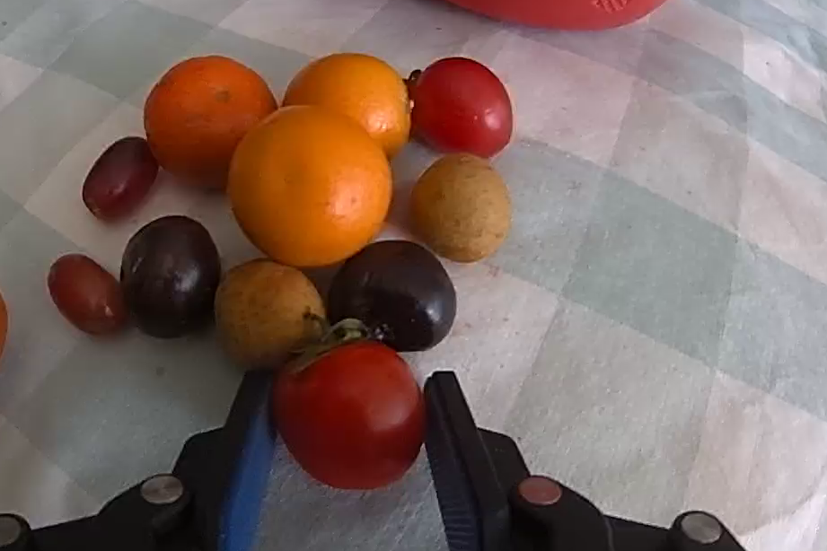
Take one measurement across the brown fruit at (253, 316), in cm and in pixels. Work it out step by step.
Actual span ≈ 2.5 cm
Edges: (220, 340), (308, 279)
Apparent span = √((308 - 220)² + (340 - 279)²) = 107 px
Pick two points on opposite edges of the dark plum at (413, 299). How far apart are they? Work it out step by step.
Actual span ≈ 2.8 cm
Edges: (340, 268), (454, 317)
Apparent span = √((454 - 340)² + (317 - 268)²) = 124 px
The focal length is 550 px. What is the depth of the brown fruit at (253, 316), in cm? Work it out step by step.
Distance from the camera = focal length × actual span / apparent span = 550 × 2.5 / 107 = 12.9 cm
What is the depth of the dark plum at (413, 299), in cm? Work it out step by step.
Distance from the camera = focal length × actual span / apparent span = 550 × 2.8 / 124 = 12.4 cm
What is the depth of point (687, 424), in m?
0.121
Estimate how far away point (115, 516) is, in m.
0.069
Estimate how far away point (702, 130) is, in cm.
17.7
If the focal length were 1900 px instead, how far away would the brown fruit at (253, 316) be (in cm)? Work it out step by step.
Distance from the camera = focal length × actual span / apparent span = 1900 × 2.5 / 107 = 44.4 cm
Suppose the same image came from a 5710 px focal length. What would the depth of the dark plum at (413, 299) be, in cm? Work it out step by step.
Distance from the camera = focal length × actual span / apparent span = 5710 × 2.8 / 124 = 128.9 cm
